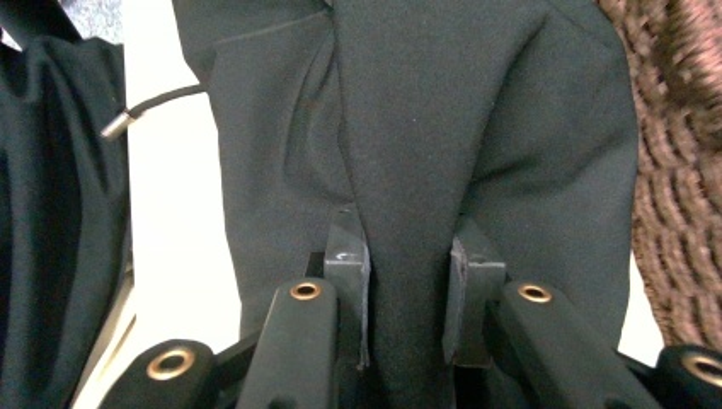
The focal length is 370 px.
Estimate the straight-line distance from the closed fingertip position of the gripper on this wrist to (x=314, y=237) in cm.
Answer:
2.9

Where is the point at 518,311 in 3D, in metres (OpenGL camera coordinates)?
(0.027, -0.018, -0.062)

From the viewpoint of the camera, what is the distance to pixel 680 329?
0.165m

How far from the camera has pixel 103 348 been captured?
229mm

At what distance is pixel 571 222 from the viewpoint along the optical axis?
0.345ft

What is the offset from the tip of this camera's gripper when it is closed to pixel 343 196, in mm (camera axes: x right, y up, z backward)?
(-15, 9, -16)

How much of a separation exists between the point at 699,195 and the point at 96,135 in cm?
34.0

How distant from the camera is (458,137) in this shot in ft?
0.259

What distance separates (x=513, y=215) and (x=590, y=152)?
0.033m

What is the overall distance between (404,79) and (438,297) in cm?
4.6

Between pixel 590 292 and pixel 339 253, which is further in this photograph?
pixel 590 292

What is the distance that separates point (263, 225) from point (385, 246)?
7.3 cm

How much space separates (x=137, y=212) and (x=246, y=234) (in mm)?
82

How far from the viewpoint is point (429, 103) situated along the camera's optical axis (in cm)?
7.8

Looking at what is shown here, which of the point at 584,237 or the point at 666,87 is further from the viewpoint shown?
the point at 666,87

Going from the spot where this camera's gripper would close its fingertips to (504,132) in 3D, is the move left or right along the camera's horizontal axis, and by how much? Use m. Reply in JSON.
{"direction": "right", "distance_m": 0.031}

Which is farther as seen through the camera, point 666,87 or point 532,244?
point 666,87

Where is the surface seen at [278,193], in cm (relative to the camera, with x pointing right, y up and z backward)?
(-3.0, 0.4, -13.6)

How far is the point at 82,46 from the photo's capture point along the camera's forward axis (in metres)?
0.296

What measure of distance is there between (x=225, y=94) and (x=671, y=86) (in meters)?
0.181

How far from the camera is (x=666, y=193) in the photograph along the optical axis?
0.529 ft

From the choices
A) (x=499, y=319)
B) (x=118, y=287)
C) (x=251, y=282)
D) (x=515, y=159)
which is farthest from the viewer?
(x=118, y=287)

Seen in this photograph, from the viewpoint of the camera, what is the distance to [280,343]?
0.056 meters

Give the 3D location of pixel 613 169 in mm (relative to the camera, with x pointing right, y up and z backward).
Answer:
(78, 11, -113)

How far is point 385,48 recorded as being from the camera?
7.7cm

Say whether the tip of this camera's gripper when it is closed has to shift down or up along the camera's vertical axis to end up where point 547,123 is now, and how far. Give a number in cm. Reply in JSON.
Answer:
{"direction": "up", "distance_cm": 2.9}

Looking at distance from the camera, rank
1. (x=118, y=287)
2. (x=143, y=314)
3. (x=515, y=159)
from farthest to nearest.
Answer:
1. (x=118, y=287)
2. (x=143, y=314)
3. (x=515, y=159)
